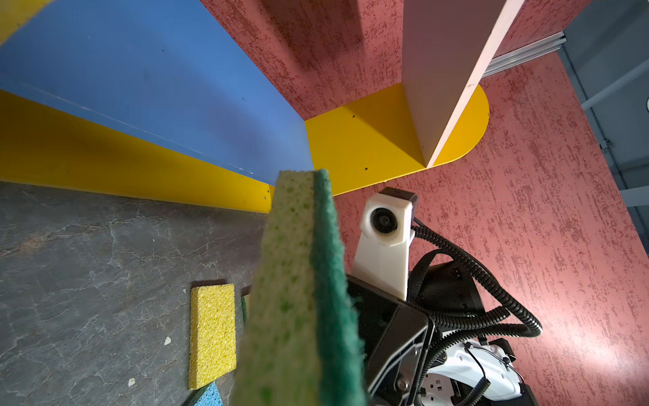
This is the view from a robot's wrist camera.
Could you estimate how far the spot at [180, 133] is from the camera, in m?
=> 0.208 metres
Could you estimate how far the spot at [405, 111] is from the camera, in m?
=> 0.516 metres
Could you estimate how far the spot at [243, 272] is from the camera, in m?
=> 0.454 metres
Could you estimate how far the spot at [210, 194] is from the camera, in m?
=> 0.403 metres
